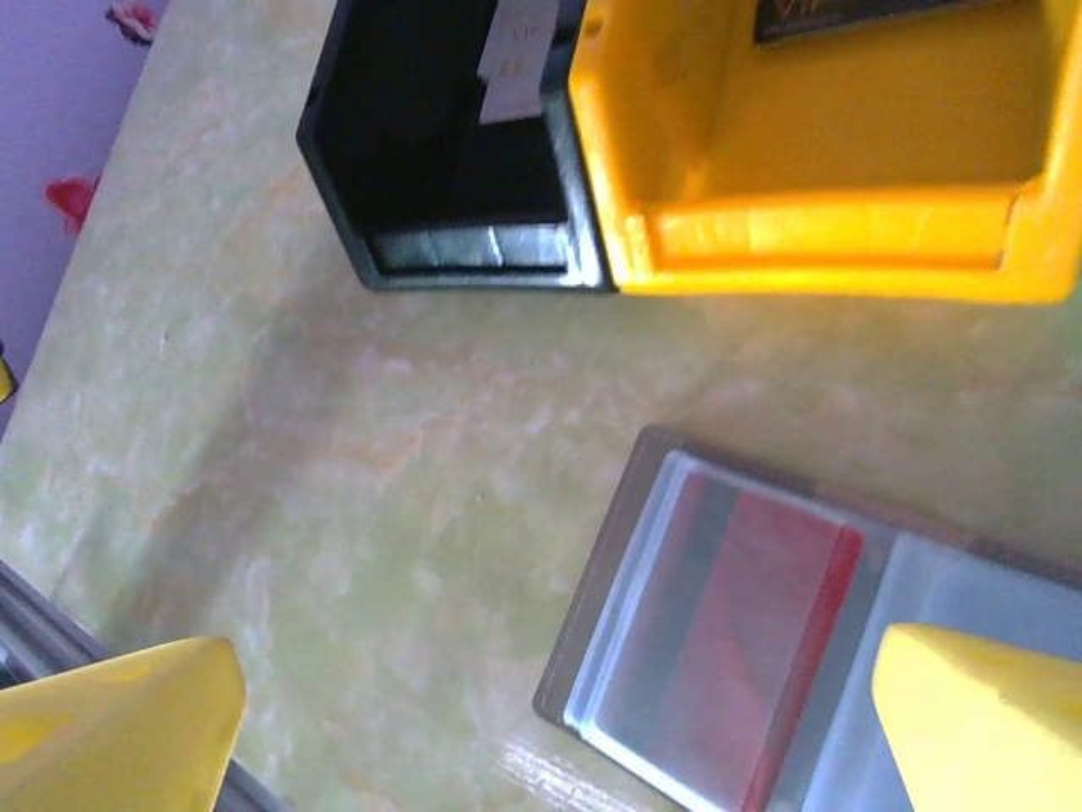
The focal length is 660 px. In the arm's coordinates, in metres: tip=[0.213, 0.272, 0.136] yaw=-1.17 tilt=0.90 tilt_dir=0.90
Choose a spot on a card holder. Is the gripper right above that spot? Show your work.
Card holder: pixel (726, 652)
Going straight down, the gripper lands at: (768, 644)
Error right in the image ≈ -0.012 m
Error up in the image ≈ -0.003 m
Image right, in the arm's axes = (cos(yaw), sin(yaw)) = (cos(-1.17), sin(-1.17)) = (0.390, -0.921)
Image up, in the arm's axes = (-sin(yaw), cos(yaw)) = (0.921, 0.390)
Move = error right × image right + error up × image up = -0.012 × (0.390, -0.921) + (-0.003) × (0.921, 0.390) = (-0.007, 0.010) m
Target = tip + move = (0.213, 0.272) + (-0.007, 0.010) = (0.206, 0.282) m
Distance to move = √((-0.007)² + 0.010²) = 0.012 m
Lined up (within 0.02 m)? 0.012 < 0.02, so yes
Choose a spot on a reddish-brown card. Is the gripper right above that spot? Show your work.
Reddish-brown card: pixel (751, 618)
Going straight down, the gripper lands at: (768, 644)
Error right in the image ≈ -0.004 m
Error up in the image ≈ 0.007 m
Image right, in the arm's axes = (cos(yaw), sin(yaw)) = (cos(-1.17), sin(-1.17)) = (0.390, -0.921)
Image up, in the arm's axes = (-sin(yaw), cos(yaw)) = (0.921, 0.390)
Move = error right × image right + error up × image up = -0.004 × (0.390, -0.921) + 0.007 × (0.921, 0.390) = (0.005, 0.006) m
Target = tip + move = (0.213, 0.272) + (0.005, 0.006) = (0.218, 0.278) m
Distance to move = √(0.005² + 0.006²) = 0.008 m
Lined up (within 0.02 m)? 0.008 < 0.02, so yes
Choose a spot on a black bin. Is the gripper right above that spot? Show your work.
Black bin: pixel (455, 185)
Going straight down, the gripper lands at: (768, 644)
Error right in the image ≈ -0.114 m
Error up in the image ≈ 0.199 m
Image right, in the arm's axes = (cos(yaw), sin(yaw)) = (cos(-1.17), sin(-1.17)) = (0.390, -0.921)
Image up, in the arm's axes = (-sin(yaw), cos(yaw)) = (0.921, 0.390)
Move = error right × image right + error up × image up = -0.114 × (0.390, -0.921) + 0.199 × (0.921, 0.390) = (0.139, 0.183) m
Target = tip + move = (0.213, 0.272) + (0.139, 0.183) = (0.352, 0.455) m
Distance to move = √(0.139² + 0.183²) = 0.230 m
Lined up (within 0.02 m)? 0.230 ≥ 0.02, so no
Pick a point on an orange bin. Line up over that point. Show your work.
Orange bin: pixel (812, 220)
Going straight down, the gripper lands at: (768, 644)
Error right in the image ≈ 0.035 m
Error up in the image ≈ 0.106 m
Image right, in the arm's axes = (cos(yaw), sin(yaw)) = (cos(-1.17), sin(-1.17)) = (0.390, -0.921)
Image up, in the arm's axes = (-sin(yaw), cos(yaw)) = (0.921, 0.390)
Move = error right × image right + error up × image up = 0.035 × (0.390, -0.921) + 0.106 × (0.921, 0.390) = (0.111, 0.009) m
Target = tip + move = (0.213, 0.272) + (0.111, 0.009) = (0.324, 0.281) m
Distance to move = √(0.111² + 0.009²) = 0.111 m
Lined up to begin with (within 0.02 m)? 0.111 ≥ 0.02, so no
